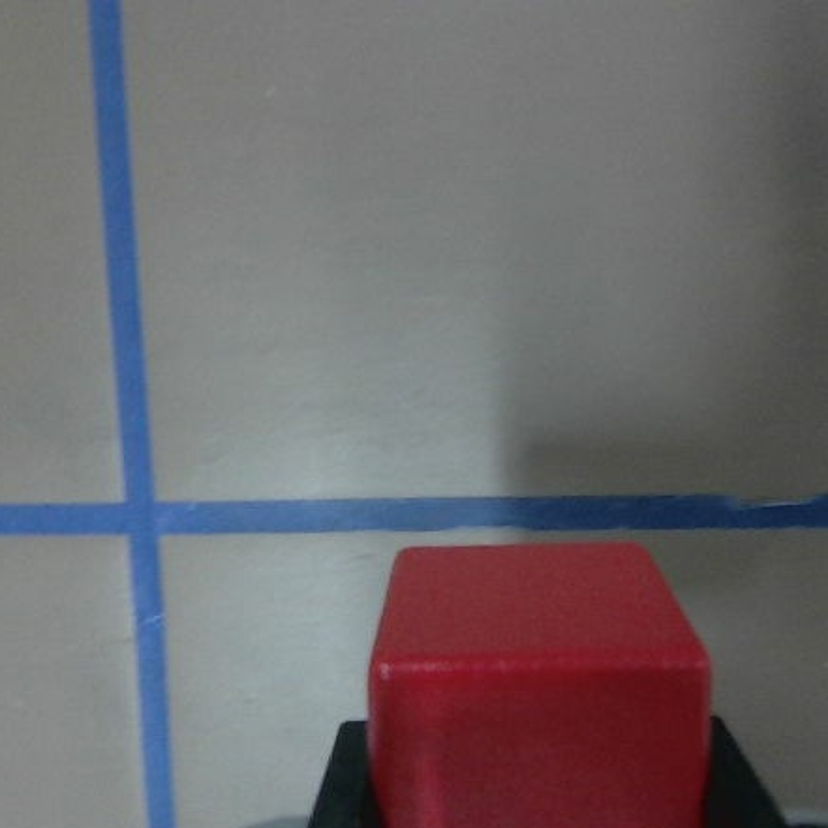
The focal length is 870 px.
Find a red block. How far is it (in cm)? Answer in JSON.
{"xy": [539, 671], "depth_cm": 13.0}
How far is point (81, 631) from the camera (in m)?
0.277
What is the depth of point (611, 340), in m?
0.241
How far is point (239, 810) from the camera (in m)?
0.279
